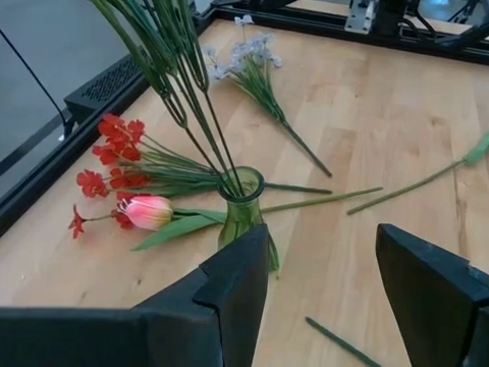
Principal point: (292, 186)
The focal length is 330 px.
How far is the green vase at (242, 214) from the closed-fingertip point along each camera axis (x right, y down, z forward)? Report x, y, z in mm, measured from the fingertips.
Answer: [-50, 3, 159]
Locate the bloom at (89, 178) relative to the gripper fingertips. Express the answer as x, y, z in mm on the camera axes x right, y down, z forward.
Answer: [-244, -29, 269]
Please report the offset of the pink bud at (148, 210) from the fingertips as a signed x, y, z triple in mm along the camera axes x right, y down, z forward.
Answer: [-160, 5, 235]
